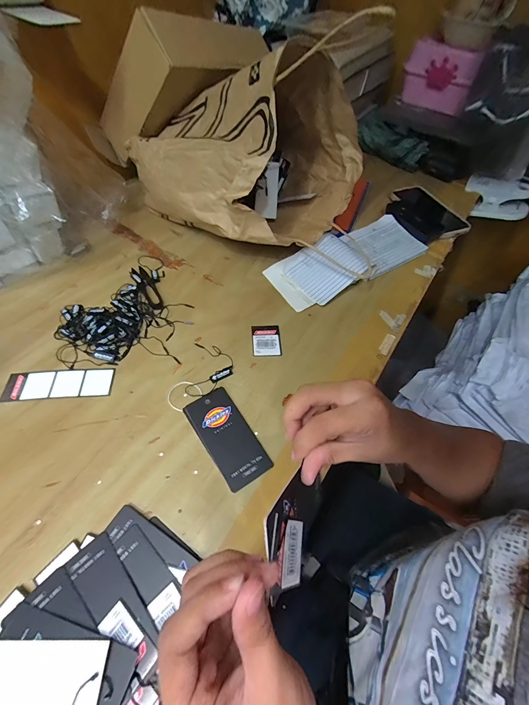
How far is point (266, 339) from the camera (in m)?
0.40
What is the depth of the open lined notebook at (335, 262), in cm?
49.2
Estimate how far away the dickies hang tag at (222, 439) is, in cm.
33.1
